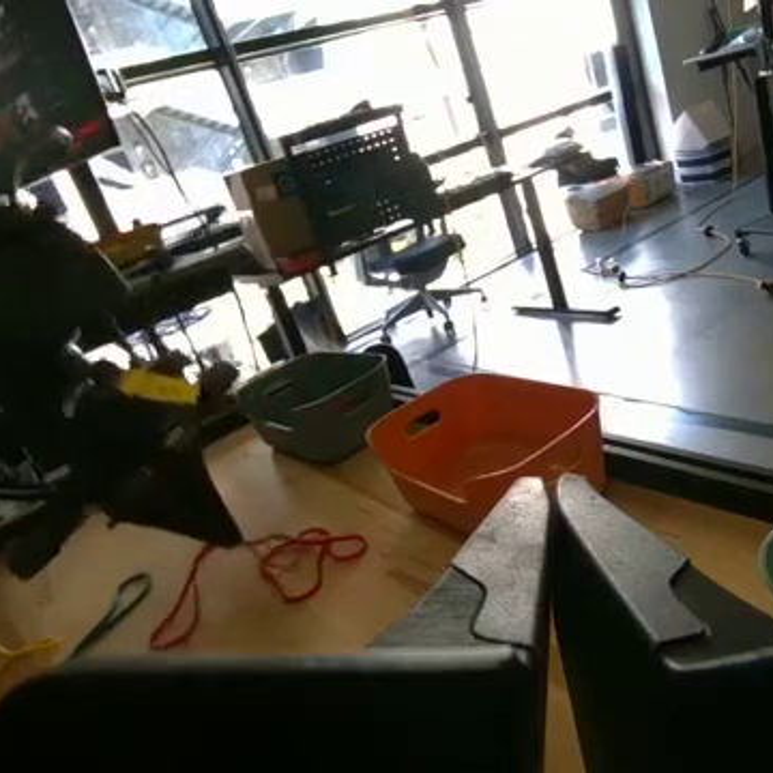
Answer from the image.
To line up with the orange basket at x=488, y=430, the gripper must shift left.
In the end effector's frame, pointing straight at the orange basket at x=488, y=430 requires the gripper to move down.
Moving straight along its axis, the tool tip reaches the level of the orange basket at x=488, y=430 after 0.378 m.
